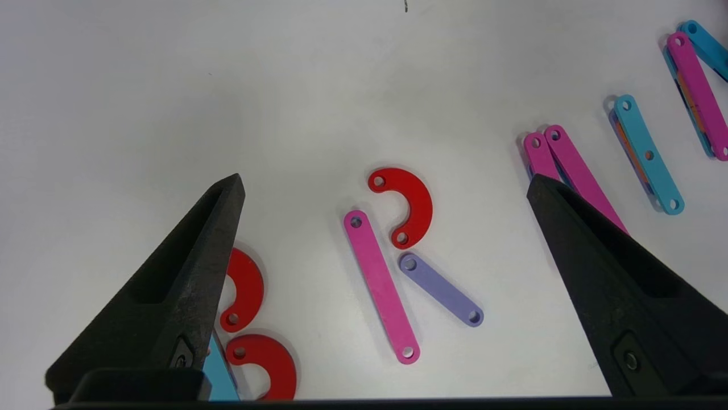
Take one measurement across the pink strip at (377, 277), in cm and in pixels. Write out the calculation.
Actual span ≈ 13.2 cm
Endpoints: (351, 211), (411, 363)
Span in the image = √((411 - 351)² + (363 - 211)²) = 163 px
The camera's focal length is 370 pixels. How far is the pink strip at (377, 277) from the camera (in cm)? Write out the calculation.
Distance from the camera = focal length · actual span / span in the image = 370 · 13.2 / 163 = 30.0 cm
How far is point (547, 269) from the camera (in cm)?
32.5
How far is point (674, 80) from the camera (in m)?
0.349
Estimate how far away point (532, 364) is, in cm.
31.9
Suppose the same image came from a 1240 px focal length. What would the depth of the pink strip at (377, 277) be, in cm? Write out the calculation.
Distance from the camera = focal length · actual span / span in the image = 1240 · 13.2 / 163 = 100.4 cm
